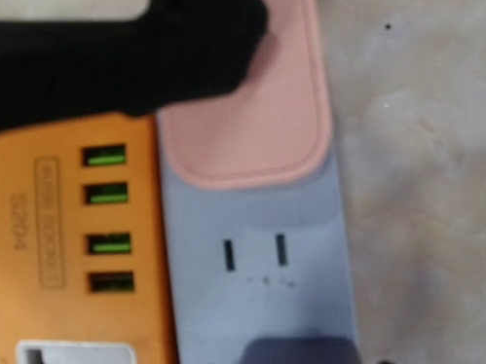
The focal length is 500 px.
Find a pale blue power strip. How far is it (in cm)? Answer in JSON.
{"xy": [259, 259], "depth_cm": 11.5}
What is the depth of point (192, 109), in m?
0.083
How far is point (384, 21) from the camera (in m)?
0.152
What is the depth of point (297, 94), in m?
0.087
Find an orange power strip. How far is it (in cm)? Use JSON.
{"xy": [80, 290], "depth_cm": 11.3}
